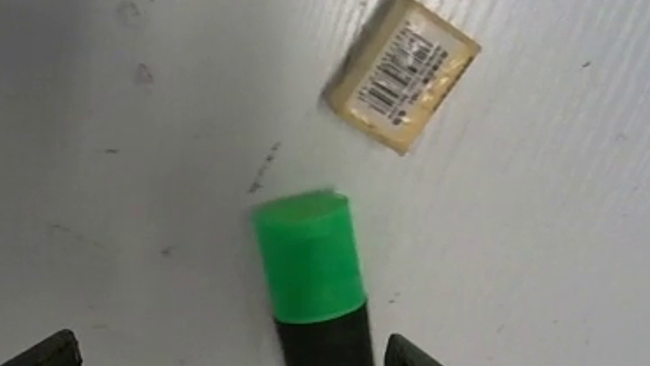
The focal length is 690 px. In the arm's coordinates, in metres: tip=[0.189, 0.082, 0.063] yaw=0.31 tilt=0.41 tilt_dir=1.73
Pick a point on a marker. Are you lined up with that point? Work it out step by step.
Marker: pixel (304, 233)
Where the gripper would land: (223, 238)
Gap right in the image ≈ 0.021 m
Gap up in the image ≈ 0.009 m
Image right, in the arm's axes = (cos(yaw), sin(yaw)) = (cos(0.31), sin(0.31)) = (0.952, 0.305)
Image up, in the arm's axes = (-sin(yaw), cos(yaw)) = (-0.305, 0.952)
Move = gap right * image right + gap up * image up = 0.021 * (0.952, 0.305) + 0.009 * (-0.305, 0.952) = (0.017, 0.015) m
Goal = tip + move = (0.189, 0.082) + (0.017, 0.015) = (0.206, 0.097) m
Length of the move = sqrt(0.017^2 + 0.015^2) = 0.023 m
Lined up (within 0.02 m)? 0.023 >= 0.02, so no
